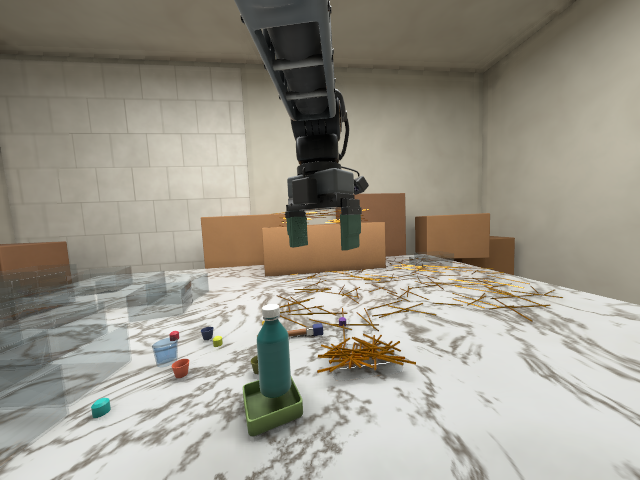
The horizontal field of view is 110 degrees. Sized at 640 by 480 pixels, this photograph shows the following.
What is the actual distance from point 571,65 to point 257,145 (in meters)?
2.570

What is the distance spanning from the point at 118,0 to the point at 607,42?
3250 millimetres

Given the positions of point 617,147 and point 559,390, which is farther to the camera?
point 617,147

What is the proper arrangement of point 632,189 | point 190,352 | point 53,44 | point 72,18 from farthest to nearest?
point 53,44, point 72,18, point 632,189, point 190,352

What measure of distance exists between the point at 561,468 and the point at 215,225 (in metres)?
1.937

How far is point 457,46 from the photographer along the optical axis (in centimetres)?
204.7

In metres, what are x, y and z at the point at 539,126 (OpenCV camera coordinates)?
(1.870, -0.967, 1.931)

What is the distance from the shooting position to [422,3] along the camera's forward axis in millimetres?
1618

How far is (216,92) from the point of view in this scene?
2.112 meters

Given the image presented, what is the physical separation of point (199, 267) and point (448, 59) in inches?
124.65

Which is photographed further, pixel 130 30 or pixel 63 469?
pixel 130 30

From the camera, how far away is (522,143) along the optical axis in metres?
2.078

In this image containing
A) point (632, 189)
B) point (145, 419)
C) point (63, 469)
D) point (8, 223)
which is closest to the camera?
point (63, 469)

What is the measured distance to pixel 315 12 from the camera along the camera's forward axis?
150 mm

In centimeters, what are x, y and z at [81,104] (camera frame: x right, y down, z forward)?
(-208.6, -118.5, 198.3)

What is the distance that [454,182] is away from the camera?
249.7 centimetres

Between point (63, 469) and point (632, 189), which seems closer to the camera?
point (63, 469)

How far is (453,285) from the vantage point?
1.048 meters

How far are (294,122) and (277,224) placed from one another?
1520 millimetres

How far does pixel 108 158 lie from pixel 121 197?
0.356 meters

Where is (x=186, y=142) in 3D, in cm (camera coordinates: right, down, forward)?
(-124.4, -90.8, 211.2)

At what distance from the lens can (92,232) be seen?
207.0cm

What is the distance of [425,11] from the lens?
1683 millimetres
